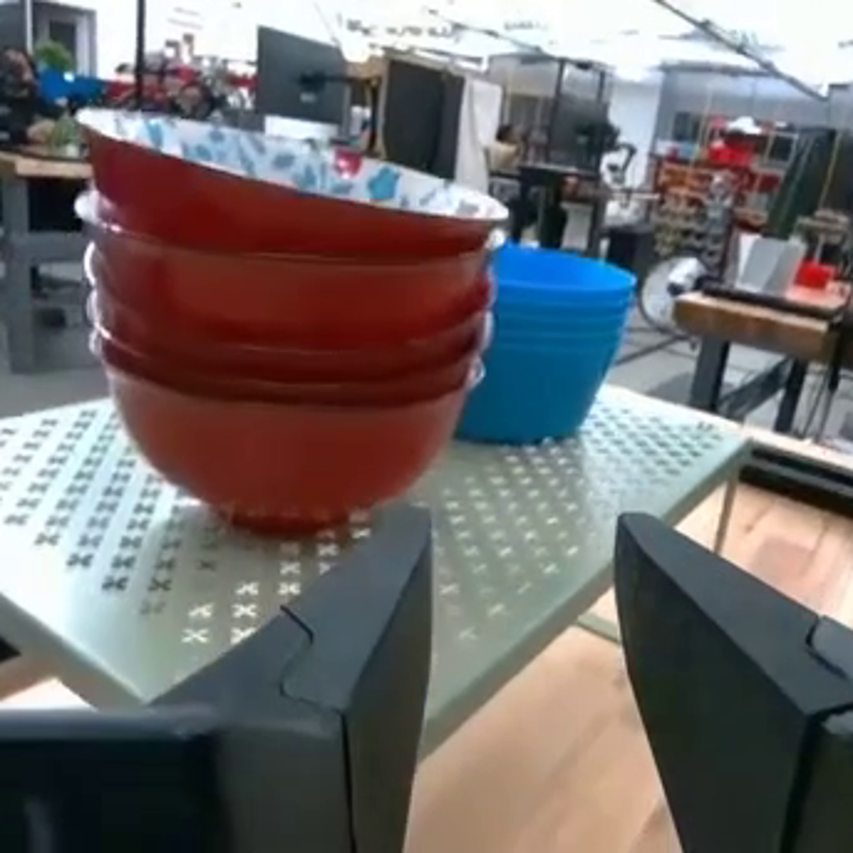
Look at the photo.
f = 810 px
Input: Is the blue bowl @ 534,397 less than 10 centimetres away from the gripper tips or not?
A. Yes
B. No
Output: B
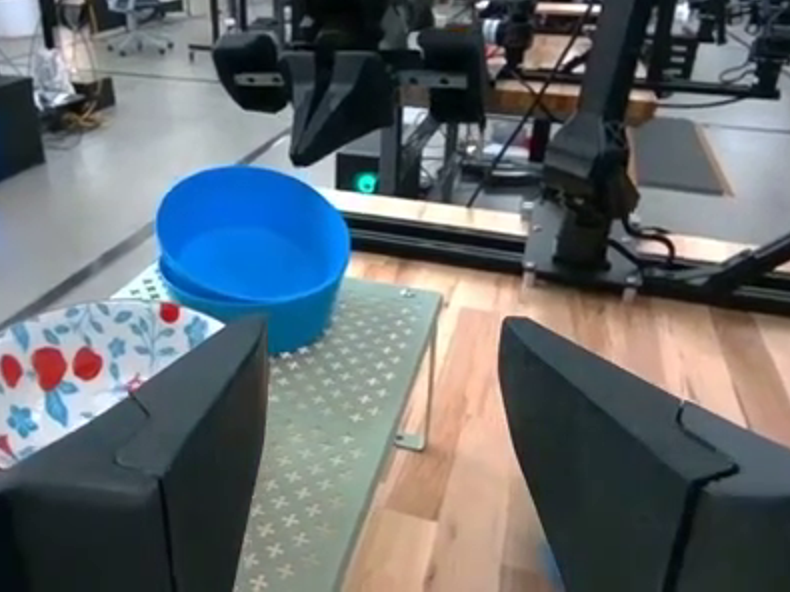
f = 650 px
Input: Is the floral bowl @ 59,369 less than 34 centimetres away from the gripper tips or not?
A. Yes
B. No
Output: A
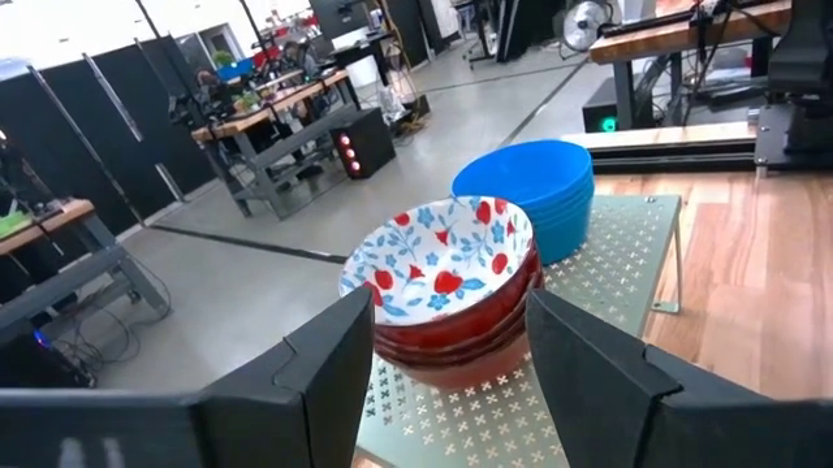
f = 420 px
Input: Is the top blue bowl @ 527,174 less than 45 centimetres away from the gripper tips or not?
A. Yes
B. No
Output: A
